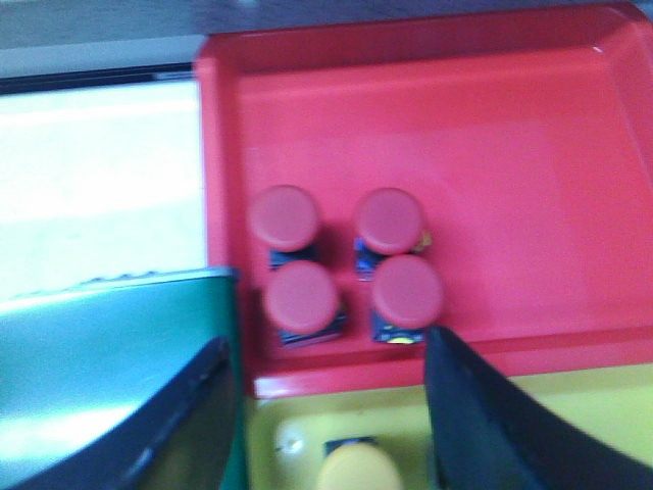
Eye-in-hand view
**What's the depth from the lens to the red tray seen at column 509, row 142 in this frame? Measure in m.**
0.369 m, roughly.

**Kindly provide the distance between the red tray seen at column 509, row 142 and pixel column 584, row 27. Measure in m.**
It's about 0.100 m.

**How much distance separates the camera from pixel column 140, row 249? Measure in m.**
0.341 m or so.

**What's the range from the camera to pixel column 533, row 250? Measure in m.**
The depth is 0.341 m.

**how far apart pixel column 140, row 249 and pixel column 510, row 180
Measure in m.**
Estimated: 0.262 m.

